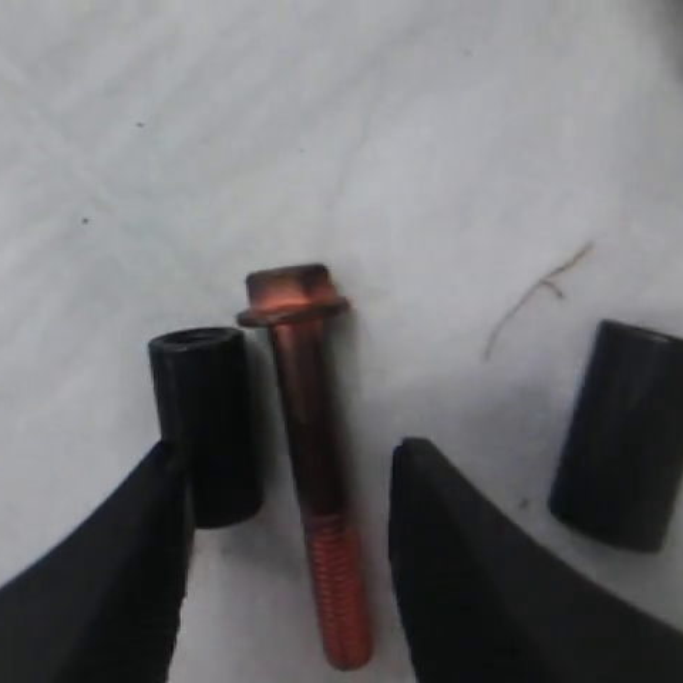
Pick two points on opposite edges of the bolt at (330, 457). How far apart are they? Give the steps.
True size ~ 7.0 cm
Opposite edges: (282, 268), (372, 618)
Size in pixels = sqrt((372 - 282)**2 + (618 - 268)**2) = 361 px
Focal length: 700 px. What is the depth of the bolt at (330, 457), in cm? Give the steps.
Depth = focal length * true size / size in pixels = 700 * 7.0 / 361 = 13.6 cm
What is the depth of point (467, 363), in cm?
13.1
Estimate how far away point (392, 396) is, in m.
0.135
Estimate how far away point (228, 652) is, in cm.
14.3
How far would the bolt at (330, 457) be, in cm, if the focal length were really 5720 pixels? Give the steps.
Depth = focal length * true size / size in pixels = 5720 * 7.0 / 361 = 110.9 cm
